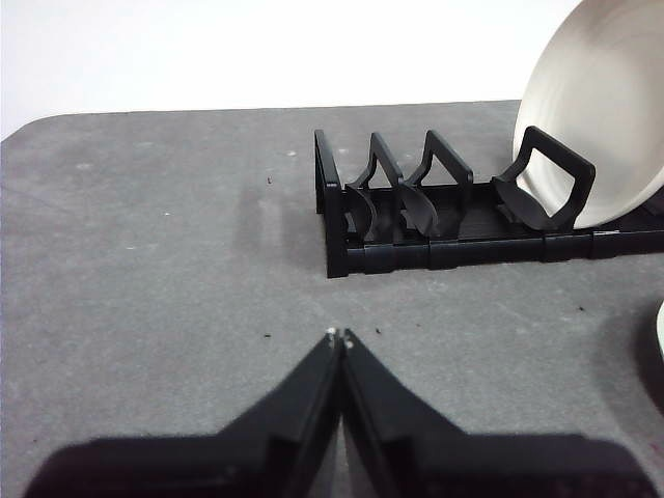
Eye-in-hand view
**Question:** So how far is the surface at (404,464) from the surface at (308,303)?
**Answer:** 276 mm

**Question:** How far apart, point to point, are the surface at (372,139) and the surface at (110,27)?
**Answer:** 455 mm

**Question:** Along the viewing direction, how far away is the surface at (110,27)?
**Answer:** 640 mm

